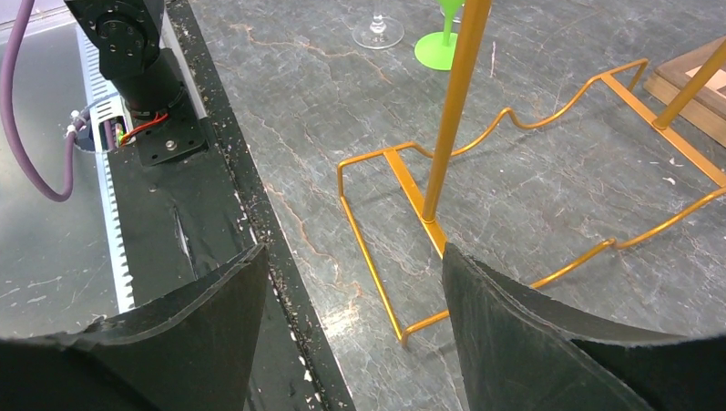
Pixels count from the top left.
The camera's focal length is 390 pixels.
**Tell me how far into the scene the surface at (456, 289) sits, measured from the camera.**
Around 12.7cm

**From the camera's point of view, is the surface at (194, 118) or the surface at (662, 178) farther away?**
The surface at (194, 118)

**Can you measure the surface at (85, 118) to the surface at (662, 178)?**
Around 63.2cm

